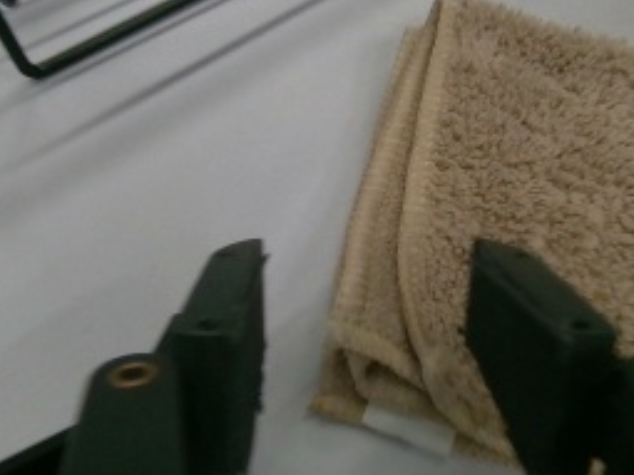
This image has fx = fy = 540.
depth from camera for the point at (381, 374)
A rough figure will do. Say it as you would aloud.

Twelve centimetres

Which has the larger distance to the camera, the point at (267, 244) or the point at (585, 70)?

The point at (585, 70)

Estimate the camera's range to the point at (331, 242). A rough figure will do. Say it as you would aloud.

Fifteen centimetres

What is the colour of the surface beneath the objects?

The surface is a pale greyish white.

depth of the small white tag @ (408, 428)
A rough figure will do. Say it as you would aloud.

Twelve centimetres

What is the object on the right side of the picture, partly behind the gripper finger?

It is a folded towel.

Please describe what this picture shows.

The picture shows a folded tan towel with a small white tag lying on a pale surface, with two dark gripper fingers in the foreground and part of a dark bar-like frame at the upper left.

